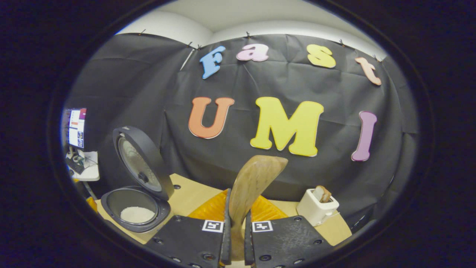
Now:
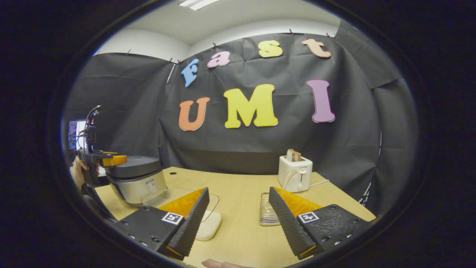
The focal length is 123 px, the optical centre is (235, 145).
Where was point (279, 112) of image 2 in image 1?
[321, 141]
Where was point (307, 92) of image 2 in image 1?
[356, 125]
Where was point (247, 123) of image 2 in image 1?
[280, 147]
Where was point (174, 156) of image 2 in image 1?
[178, 162]
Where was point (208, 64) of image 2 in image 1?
[237, 56]
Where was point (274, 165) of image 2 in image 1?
[296, 194]
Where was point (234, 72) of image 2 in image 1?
[274, 73]
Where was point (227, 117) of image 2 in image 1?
[255, 133]
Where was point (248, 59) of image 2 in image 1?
[293, 62]
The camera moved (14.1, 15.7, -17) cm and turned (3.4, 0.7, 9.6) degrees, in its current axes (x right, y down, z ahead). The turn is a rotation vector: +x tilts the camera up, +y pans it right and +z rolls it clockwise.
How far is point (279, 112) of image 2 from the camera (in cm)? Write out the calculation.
In image 1: (321, 141)
Lens distortion: too large to triangulate
Depth ≈ 65.6 cm
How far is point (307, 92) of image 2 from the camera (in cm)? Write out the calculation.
In image 1: (356, 125)
Lens distortion: too large to triangulate
Depth ≈ 55.8 cm
